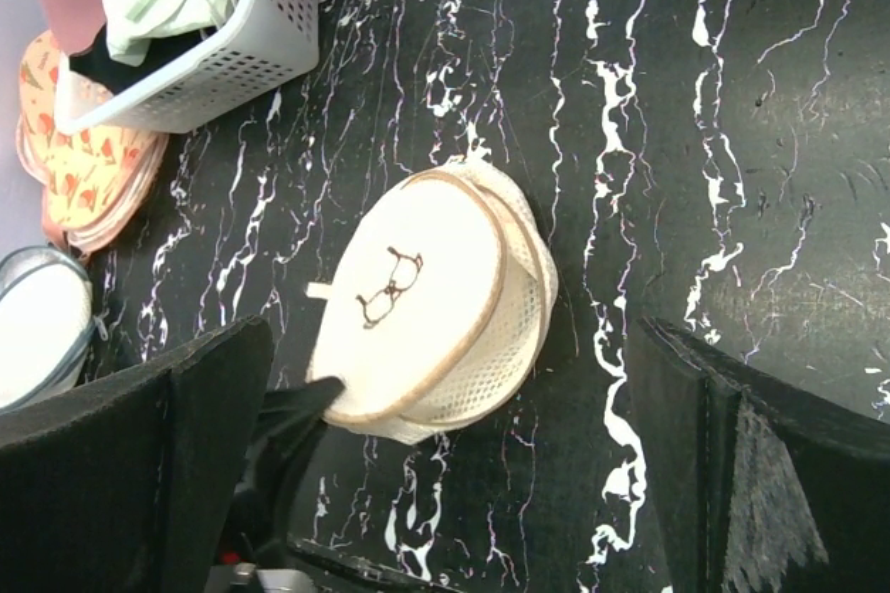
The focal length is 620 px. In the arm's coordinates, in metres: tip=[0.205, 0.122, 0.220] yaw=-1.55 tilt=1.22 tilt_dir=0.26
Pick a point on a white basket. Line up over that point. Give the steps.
White basket: at (260, 50)
Going straight down, the gripper lands at: (677, 380)
Error right in the image ~ -0.274 m
Error up in the image ~ 0.260 m
Image right, in the arm's axes = (cos(yaw), sin(yaw)) = (cos(-1.55), sin(-1.55)) = (0.021, -1.000)
Image up, in the arm's axes = (-sin(yaw), cos(yaw)) = (1.000, 0.021)
Move = error right * image right + error up * image up = -0.274 * (0.021, -1.000) + 0.260 * (1.000, 0.021) = (0.254, 0.279) m
Target = tip + move = (0.205, 0.122) + (0.254, 0.279) = (0.459, 0.401) m
Length of the move = sqrt(0.254**2 + 0.279**2) = 0.377 m
Lined up before the move (within 0.02 m)? 0.377 >= 0.02, so no
